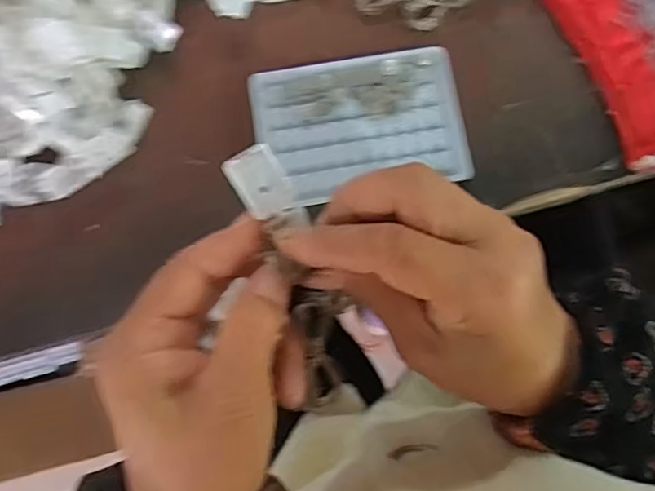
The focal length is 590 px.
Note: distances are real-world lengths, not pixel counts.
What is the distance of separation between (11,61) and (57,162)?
65 mm

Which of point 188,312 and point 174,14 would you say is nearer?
point 188,312

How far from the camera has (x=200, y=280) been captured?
9.27 inches

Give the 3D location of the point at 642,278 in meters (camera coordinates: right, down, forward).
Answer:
(0.517, 0.052, 0.953)

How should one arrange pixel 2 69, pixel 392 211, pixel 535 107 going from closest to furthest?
pixel 392 211, pixel 2 69, pixel 535 107

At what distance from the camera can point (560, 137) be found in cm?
38.3

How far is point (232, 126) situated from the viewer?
1.313 feet

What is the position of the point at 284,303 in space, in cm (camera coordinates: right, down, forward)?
(-1.7, 2.3, 23.7)

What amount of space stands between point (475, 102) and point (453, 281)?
22.4cm

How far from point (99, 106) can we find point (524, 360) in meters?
0.302

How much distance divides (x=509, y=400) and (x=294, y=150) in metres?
0.214

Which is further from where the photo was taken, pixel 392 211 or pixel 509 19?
pixel 509 19

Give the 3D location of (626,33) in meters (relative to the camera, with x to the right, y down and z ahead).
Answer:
(0.202, -0.144, 0.380)

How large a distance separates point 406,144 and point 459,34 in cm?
9.0

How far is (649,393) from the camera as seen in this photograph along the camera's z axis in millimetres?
242

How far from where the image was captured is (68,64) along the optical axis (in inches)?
14.26

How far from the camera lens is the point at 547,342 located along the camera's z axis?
0.229 m

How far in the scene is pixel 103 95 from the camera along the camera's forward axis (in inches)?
14.91

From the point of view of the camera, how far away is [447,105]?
1.252 ft

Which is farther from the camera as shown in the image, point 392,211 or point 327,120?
point 327,120

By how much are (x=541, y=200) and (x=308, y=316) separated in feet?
0.614

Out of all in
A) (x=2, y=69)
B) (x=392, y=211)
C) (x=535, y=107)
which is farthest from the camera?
(x=535, y=107)

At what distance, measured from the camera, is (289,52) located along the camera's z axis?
397mm
